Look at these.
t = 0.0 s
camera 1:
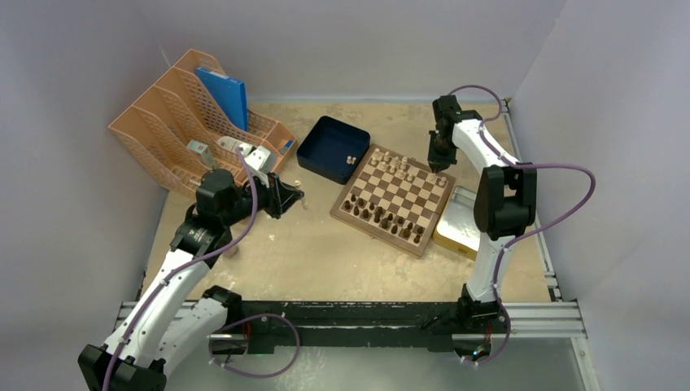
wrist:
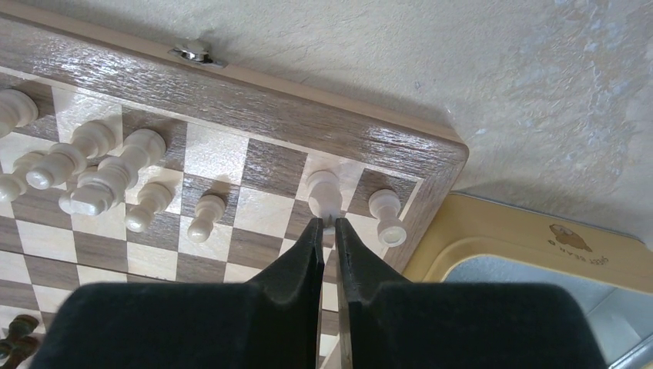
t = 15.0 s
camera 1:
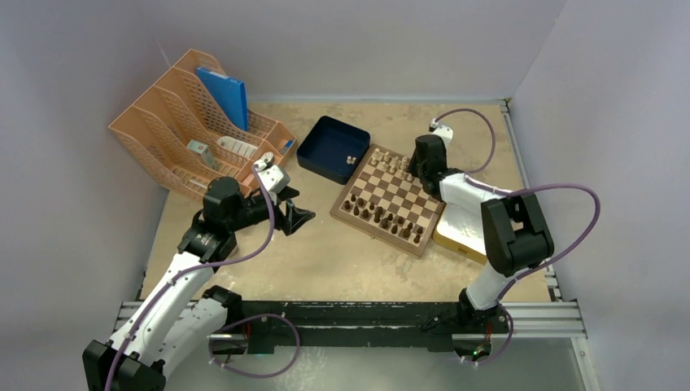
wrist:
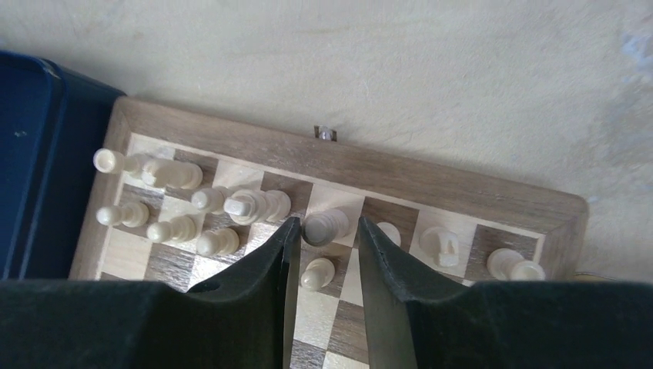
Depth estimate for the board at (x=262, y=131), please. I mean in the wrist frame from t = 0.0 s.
around 16.6 cm

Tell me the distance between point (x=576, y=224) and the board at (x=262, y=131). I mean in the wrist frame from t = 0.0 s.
around 22.1 cm

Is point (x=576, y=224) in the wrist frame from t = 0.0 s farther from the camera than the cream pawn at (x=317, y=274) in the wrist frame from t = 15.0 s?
yep

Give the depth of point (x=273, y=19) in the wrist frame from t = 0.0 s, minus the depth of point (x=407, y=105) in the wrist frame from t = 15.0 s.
-5.0 cm

